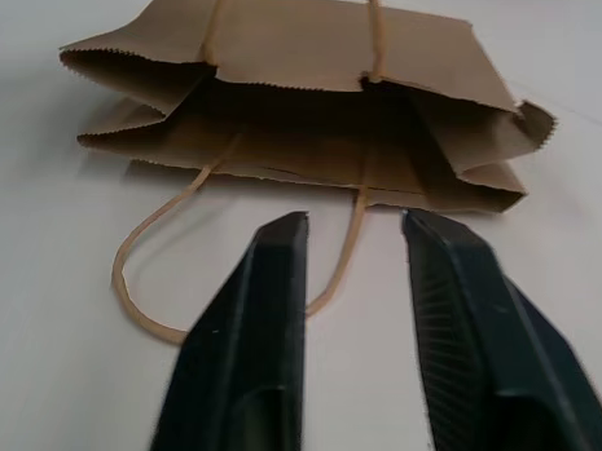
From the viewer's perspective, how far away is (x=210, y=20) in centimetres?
22.7

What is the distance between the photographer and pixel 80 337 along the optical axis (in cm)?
17.6

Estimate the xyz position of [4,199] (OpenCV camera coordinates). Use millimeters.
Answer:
(-133, -12, 231)

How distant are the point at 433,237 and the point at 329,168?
0.167m

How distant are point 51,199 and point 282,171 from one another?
4.12 inches

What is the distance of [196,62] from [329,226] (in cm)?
8.9

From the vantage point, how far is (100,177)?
244 millimetres

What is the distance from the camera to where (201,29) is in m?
0.228

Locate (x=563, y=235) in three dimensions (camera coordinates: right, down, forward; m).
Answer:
(0.121, 0.005, 0.230)

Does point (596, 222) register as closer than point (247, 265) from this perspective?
No

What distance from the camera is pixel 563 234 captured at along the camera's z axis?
0.231 m

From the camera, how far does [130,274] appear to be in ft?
0.652

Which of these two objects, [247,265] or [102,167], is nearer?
[247,265]

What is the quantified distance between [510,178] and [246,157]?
0.123 m

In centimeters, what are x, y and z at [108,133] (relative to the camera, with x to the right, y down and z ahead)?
(-9.0, -4.3, 24.0)

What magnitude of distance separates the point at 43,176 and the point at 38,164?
0.011 m

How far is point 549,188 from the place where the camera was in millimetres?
258

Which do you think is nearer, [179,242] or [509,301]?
[509,301]

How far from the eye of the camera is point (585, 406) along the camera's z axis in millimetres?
60

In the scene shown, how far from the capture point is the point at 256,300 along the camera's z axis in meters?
0.068

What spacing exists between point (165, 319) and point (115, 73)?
110mm
